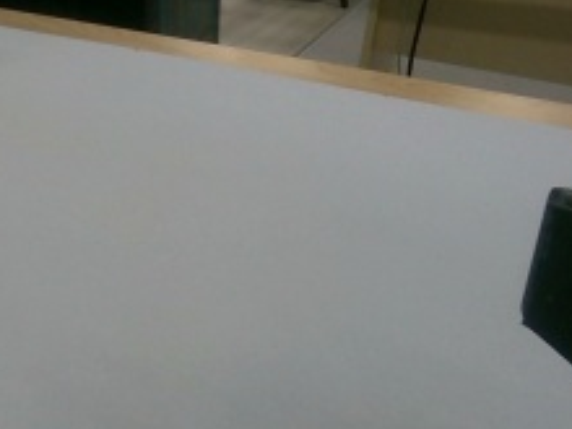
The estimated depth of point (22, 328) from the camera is 19.8 cm.
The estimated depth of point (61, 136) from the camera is 32.1 cm.
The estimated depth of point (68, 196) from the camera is 27.2 cm.
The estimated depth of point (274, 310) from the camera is 22.0 cm.
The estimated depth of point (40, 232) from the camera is 24.6 cm.
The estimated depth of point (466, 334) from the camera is 21.9 cm.
